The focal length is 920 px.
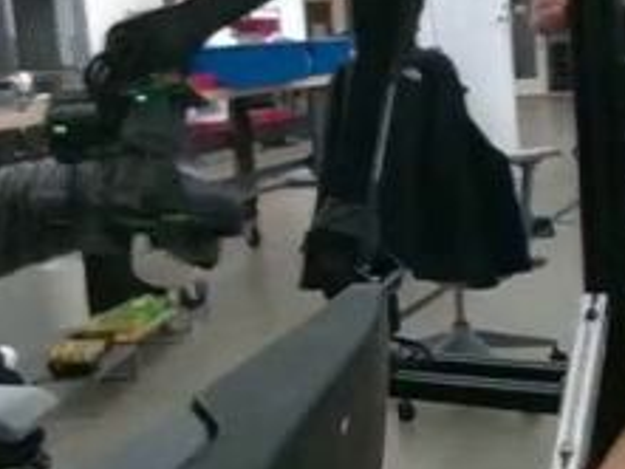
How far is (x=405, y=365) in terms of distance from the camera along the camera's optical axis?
0.873m

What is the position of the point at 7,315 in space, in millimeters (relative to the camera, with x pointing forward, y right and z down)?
(3883, -1158, 304)

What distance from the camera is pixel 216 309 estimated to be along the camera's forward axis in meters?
4.519

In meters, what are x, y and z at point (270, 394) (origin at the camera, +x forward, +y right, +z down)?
(0.079, -0.003, 0.013)

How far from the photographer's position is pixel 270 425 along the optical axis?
7.4 cm

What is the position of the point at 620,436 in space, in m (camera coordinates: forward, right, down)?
(0.711, 0.245, 0.162)

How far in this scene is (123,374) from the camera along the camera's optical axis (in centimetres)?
376.7

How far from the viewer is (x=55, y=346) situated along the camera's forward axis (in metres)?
3.723

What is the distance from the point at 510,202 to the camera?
2.920 metres

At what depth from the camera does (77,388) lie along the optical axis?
145.37 inches

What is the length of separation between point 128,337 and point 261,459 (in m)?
3.739

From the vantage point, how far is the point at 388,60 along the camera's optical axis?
0.868 metres

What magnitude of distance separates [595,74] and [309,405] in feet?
2.180

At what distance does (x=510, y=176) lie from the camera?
2940mm
